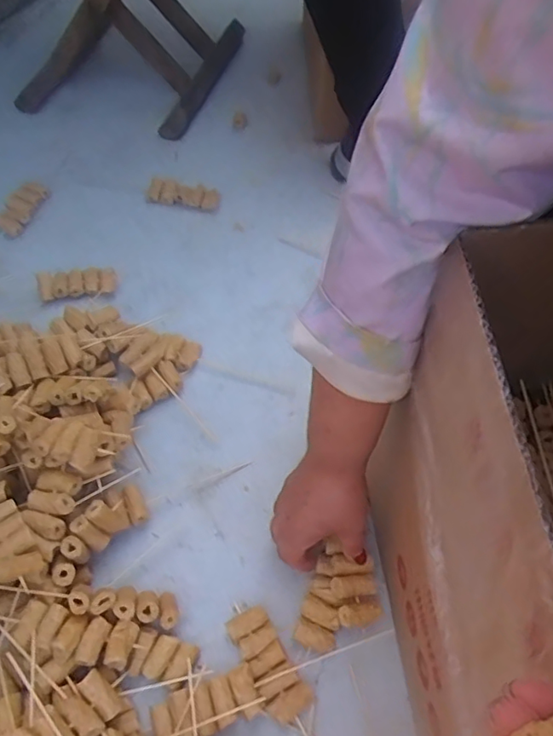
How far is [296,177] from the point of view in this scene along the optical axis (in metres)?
0.864

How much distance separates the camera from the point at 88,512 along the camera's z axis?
49.9 centimetres

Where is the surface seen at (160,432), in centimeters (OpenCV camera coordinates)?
(-12.8, 7.1, 61.2)

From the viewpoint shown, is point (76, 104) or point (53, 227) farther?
point (76, 104)

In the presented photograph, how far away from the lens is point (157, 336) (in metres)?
0.663

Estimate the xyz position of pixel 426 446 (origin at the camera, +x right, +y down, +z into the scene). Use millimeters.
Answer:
(98, 52, 364)

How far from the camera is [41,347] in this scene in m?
0.597

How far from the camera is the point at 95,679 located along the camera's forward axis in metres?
0.438

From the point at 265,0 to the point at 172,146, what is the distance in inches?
15.10

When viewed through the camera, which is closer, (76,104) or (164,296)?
(164,296)

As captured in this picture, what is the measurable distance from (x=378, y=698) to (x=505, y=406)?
356 millimetres

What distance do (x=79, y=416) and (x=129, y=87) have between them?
0.686m

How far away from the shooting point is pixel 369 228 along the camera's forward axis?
1.039 ft

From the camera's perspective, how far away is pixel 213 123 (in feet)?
2.971

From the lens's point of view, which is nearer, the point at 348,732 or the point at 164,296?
the point at 348,732

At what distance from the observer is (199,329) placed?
69.7 centimetres

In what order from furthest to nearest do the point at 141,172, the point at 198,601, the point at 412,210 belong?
the point at 141,172
the point at 198,601
the point at 412,210

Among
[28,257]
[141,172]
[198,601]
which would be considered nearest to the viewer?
[198,601]

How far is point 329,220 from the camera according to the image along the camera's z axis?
0.809 m

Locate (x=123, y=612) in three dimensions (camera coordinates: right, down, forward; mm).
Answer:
(-131, 210, 470)

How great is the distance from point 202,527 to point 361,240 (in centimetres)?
35.5

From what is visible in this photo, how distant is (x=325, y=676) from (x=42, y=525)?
286mm

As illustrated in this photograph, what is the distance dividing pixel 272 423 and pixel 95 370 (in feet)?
0.693
